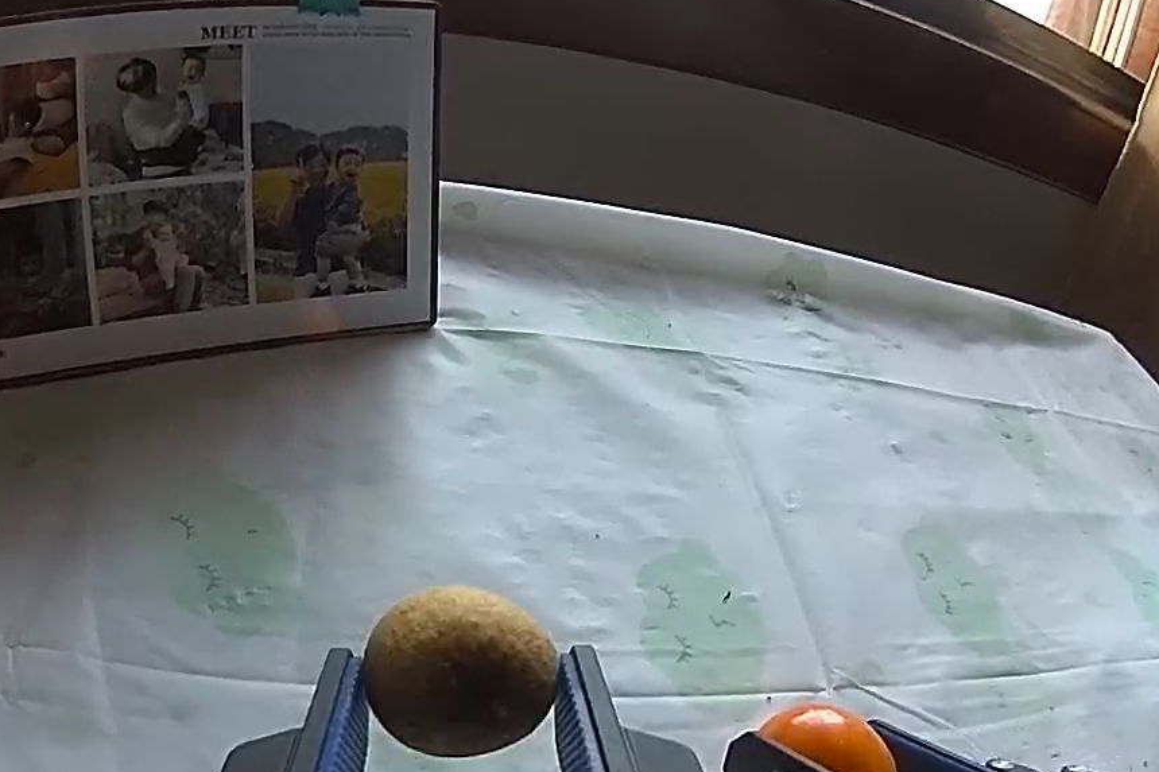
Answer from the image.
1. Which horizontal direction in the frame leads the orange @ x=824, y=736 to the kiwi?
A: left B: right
A
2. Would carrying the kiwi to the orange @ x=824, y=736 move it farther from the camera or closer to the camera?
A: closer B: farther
B
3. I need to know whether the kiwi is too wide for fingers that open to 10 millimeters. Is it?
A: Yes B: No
A
